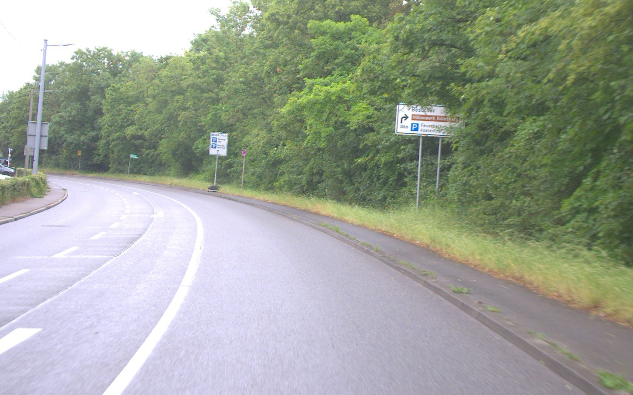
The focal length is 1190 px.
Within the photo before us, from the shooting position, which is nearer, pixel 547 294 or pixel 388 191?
pixel 547 294

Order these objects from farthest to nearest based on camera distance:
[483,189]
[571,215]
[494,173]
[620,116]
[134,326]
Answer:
[483,189], [494,173], [571,215], [620,116], [134,326]

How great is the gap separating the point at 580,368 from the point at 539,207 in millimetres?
15405

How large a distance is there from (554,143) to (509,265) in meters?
5.30

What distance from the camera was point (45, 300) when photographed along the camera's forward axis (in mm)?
14398

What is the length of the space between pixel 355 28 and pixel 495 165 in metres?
20.9

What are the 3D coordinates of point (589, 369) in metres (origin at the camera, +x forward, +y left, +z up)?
(8.98, -2.07, -1.29)

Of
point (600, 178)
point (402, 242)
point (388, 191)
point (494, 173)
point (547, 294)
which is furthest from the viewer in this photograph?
point (388, 191)

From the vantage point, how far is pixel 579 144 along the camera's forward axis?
2298cm

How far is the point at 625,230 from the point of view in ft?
59.0

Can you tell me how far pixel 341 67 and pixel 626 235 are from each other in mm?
34258

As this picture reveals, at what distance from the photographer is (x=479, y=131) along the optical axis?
104ft

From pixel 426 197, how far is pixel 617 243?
2051cm

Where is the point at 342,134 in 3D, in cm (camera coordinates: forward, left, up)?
(4710, -103, 248)

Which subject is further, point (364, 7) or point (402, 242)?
point (364, 7)

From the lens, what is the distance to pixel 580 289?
550 inches

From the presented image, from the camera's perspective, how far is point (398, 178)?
1751 inches

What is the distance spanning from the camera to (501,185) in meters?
28.6

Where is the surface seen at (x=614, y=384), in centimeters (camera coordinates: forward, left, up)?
(826, -208, -129)

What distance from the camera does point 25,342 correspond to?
1075 cm

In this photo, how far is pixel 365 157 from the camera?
4603cm

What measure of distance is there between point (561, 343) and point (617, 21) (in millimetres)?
5663

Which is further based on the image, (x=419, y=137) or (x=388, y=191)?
(x=388, y=191)
